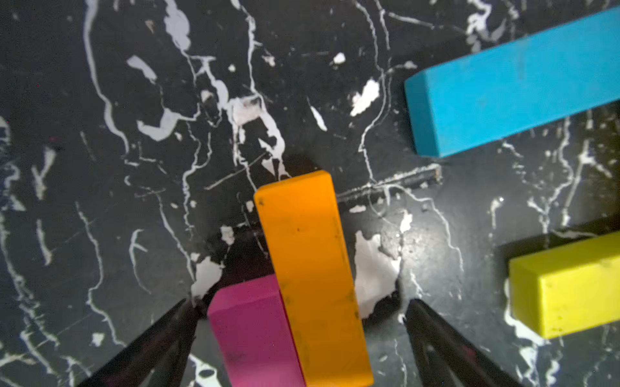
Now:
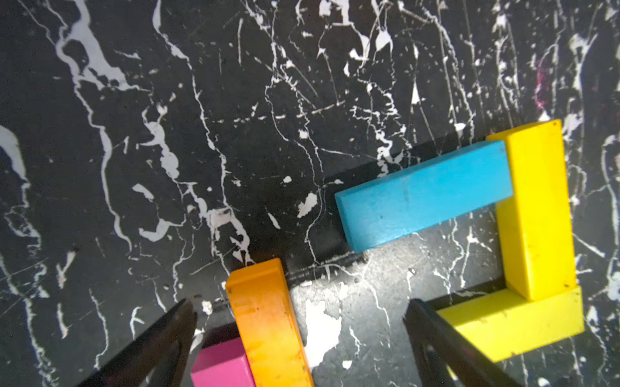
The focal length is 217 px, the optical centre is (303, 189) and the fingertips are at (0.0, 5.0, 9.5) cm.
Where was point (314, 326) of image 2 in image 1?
[365, 266]
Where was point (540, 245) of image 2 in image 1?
out of view
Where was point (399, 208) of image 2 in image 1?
[508, 90]
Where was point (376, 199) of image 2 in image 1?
[474, 76]
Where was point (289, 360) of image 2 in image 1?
[337, 301]
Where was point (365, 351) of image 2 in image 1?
[428, 302]
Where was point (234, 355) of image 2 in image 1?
[264, 294]
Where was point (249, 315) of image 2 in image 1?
[287, 238]
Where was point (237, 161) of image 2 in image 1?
[270, 27]
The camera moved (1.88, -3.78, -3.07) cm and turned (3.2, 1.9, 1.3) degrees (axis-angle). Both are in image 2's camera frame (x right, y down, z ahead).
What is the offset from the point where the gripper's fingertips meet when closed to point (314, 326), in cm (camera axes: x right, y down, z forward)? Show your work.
Same point in image 1: (365, 266)
Lens distortion: small, but non-square pixels can throw off triangulation
Depth ≈ 12.7 cm
Right of the camera ≈ 0.7 cm
Down from the camera ≈ 7.5 cm
Offset = (right, down, depth) - fingertips = (0.7, 7.5, 12.7) - (0.0, 5.0, 9.5) = (0.7, 2.5, 3.2) cm
If I closed now, would that point be between the fingertips? no
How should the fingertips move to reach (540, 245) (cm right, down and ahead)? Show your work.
Same point in image 1: out of view, so can't triangulate
Depth ≈ 11.6 cm
Right of the camera ≈ 12.8 cm
Down from the camera ≈ 2.8 cm
Offset = (right, down, depth) - fingertips = (12.8, 2.8, 11.6) - (0.0, 5.0, 9.5) = (12.8, -2.2, 2.1) cm
If I closed now, would that point be between the fingertips? no
